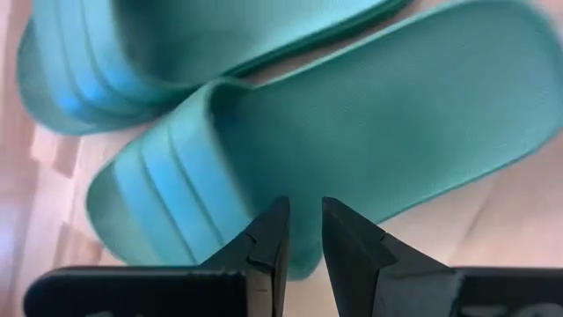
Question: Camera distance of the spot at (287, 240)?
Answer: 8.0 cm

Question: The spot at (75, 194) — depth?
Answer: 23.4 cm

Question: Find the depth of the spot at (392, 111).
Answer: 14.3 cm

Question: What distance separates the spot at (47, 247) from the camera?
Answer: 25.1 cm

